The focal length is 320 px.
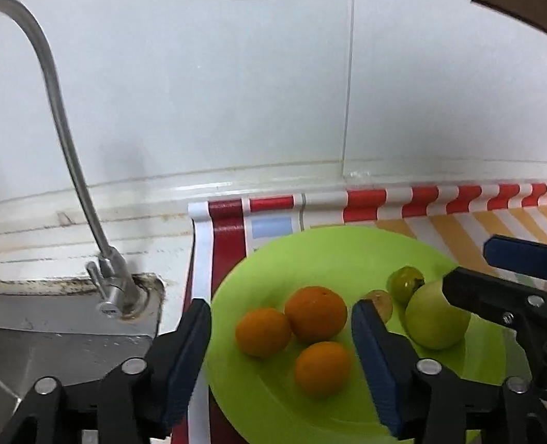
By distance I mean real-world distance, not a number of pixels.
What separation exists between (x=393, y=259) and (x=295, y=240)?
0.290 feet

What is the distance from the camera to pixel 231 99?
0.863 ft

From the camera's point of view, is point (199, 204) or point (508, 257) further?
point (199, 204)

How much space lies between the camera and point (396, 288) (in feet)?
0.743

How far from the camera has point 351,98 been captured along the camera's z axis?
273mm

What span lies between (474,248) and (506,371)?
0.148 meters

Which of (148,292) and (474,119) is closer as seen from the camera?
(148,292)

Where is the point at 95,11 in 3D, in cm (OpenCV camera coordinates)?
(-15.1, -17.8, 19.4)

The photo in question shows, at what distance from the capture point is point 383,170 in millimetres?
322

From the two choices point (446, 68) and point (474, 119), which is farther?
point (474, 119)

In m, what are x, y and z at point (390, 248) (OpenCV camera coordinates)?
(0.104, 0.023, 0.270)

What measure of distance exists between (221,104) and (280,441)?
259 millimetres

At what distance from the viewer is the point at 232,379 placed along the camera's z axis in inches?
6.91

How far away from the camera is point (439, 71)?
260mm

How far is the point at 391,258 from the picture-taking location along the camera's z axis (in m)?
0.263

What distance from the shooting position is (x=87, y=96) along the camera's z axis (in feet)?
0.782

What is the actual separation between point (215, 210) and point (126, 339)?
0.473 feet

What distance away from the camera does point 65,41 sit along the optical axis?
0.203 meters

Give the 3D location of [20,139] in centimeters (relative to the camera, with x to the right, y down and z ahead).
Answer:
(-26.5, -8.7, 24.5)

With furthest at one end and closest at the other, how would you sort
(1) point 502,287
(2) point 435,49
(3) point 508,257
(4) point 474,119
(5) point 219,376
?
(4) point 474,119, (2) point 435,49, (5) point 219,376, (3) point 508,257, (1) point 502,287

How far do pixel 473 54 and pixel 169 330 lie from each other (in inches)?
15.27

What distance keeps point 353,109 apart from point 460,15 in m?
0.156

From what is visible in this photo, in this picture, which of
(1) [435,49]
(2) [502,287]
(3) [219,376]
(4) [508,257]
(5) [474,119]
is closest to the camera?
(2) [502,287]
